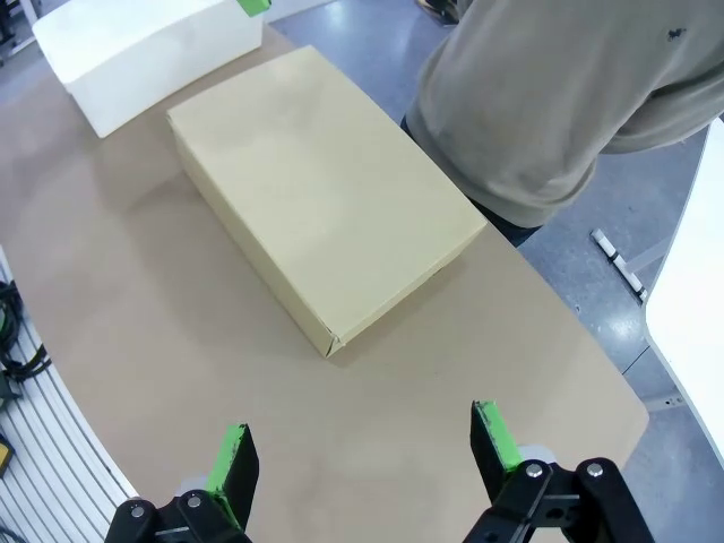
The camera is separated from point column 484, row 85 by 20.8 in.
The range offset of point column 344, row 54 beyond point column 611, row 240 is 11.6 in.
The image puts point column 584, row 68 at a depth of 16.0 in.
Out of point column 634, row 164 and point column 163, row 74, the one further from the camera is point column 634, row 164.
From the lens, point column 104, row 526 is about 18.3 in away.
